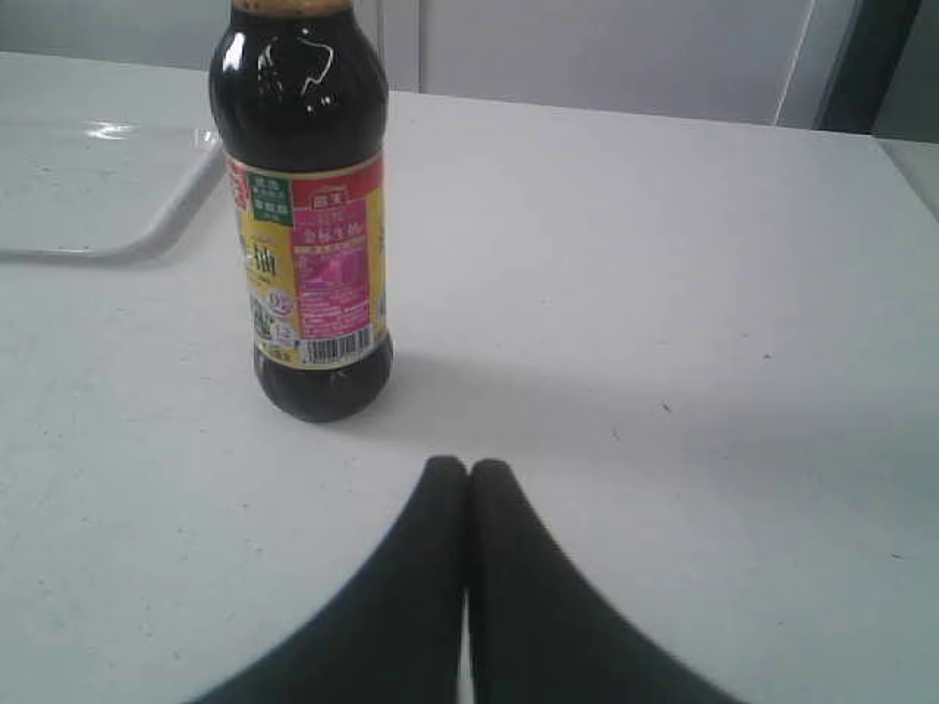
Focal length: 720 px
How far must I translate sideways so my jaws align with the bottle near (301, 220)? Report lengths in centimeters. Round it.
6 cm left or so.
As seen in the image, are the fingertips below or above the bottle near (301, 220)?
In the image, the fingertips are below the bottle near (301, 220).
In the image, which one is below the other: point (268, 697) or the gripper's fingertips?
In the image, point (268, 697) is below the gripper's fingertips.
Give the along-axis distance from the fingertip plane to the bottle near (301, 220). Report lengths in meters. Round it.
0.16 m in the pointing direction.
